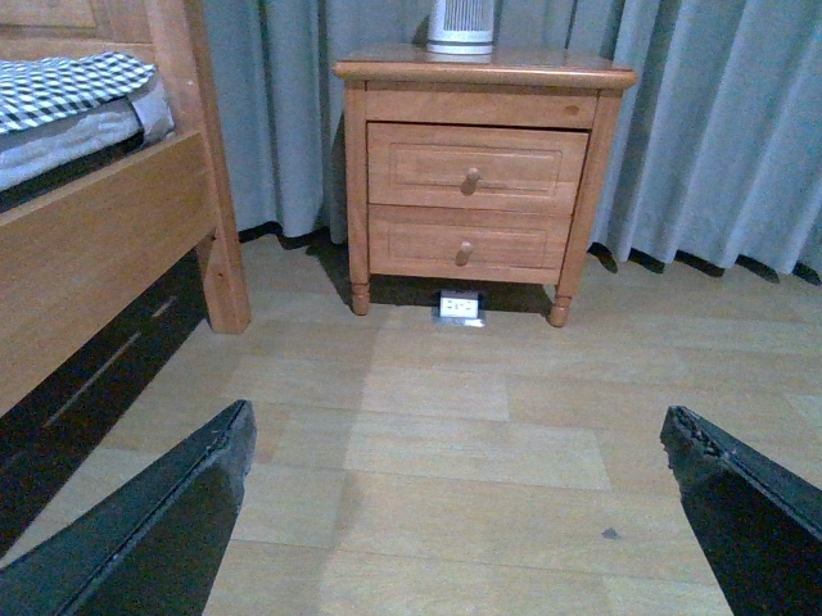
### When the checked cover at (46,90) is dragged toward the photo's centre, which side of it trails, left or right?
Left

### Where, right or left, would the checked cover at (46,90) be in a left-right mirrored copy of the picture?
Right

